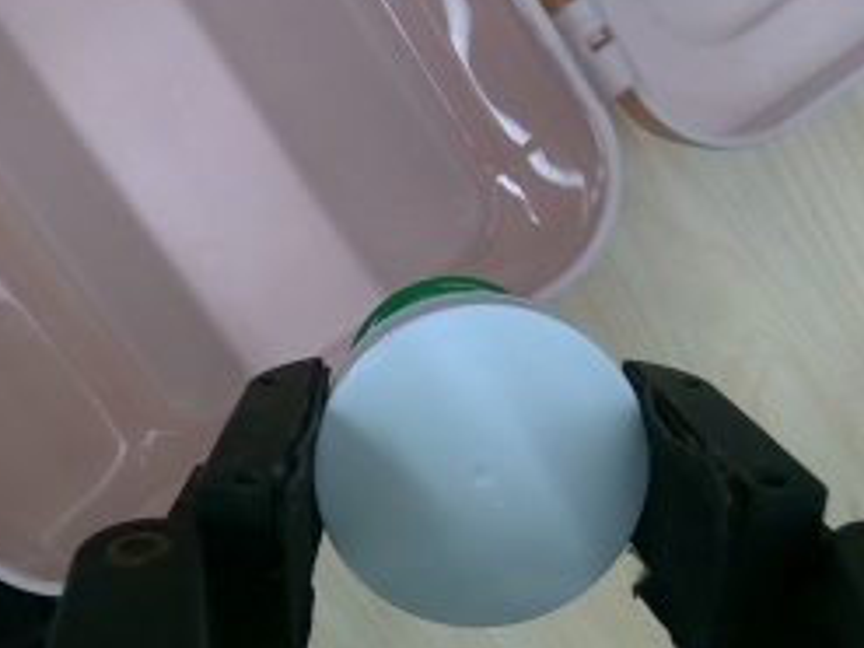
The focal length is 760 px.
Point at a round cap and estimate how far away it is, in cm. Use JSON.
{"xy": [480, 474], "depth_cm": 8.9}
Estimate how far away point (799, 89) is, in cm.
16.8
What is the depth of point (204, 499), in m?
0.072
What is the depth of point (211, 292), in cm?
27.3
